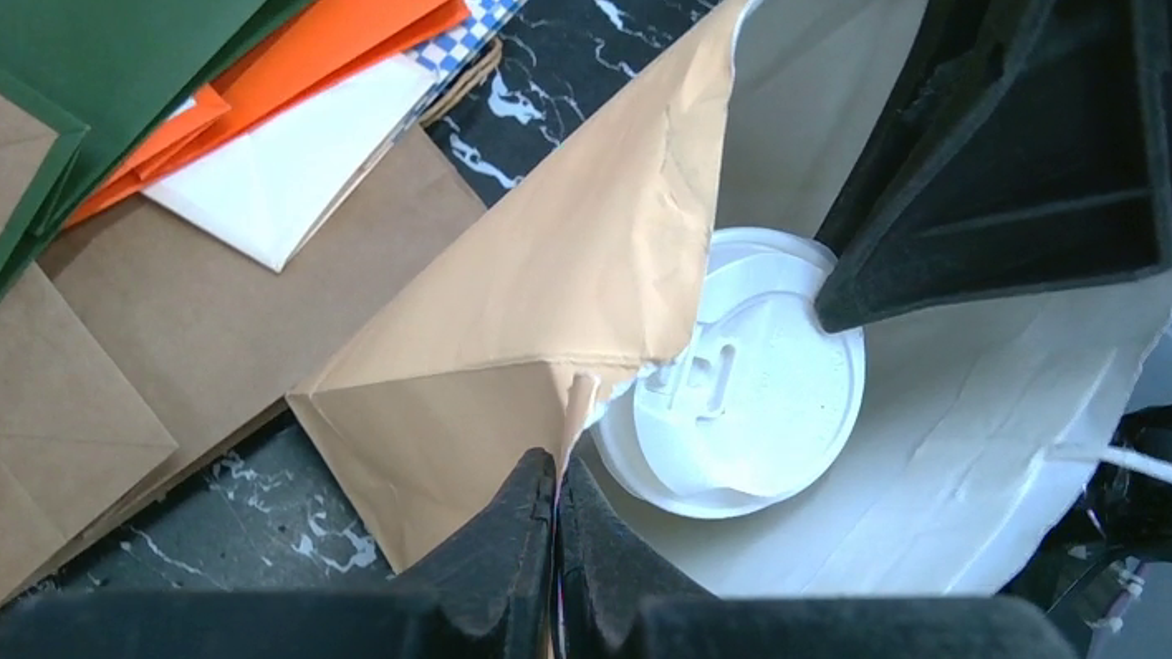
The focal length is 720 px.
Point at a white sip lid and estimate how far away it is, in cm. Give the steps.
Location: (720, 432)
Edge pixels: (672, 511), (832, 255)
Size in the image = sqrt((832 - 672)**2 + (511 - 255)**2) = 302 px
True size ~ 8.7 cm
Depth = focal length * true size / size in the image = 720 * 8.7 / 302 = 20.7 cm
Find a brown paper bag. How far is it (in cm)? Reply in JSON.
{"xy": [555, 298], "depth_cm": 15.6}
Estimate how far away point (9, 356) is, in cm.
30.8
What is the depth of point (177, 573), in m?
0.345
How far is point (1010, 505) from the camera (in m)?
0.212
